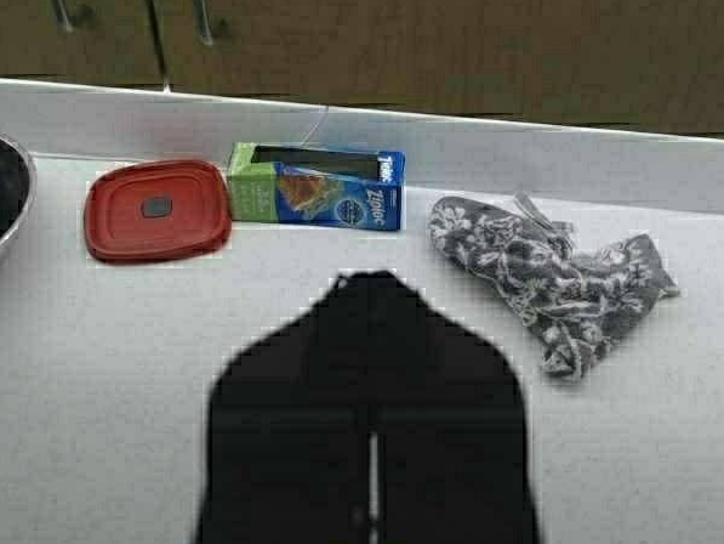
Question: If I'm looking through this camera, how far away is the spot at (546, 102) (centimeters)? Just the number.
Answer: 42

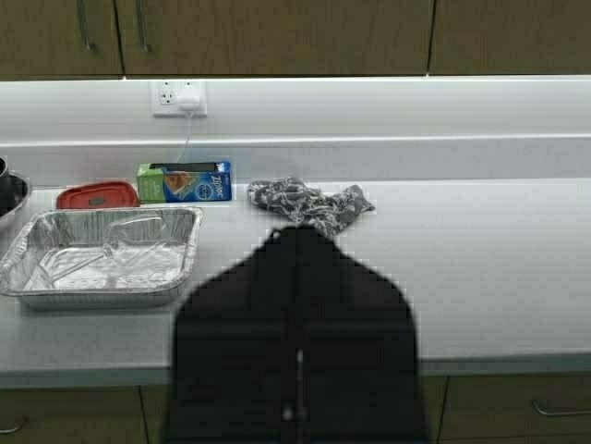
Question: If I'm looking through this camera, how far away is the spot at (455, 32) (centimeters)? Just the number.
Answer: 84

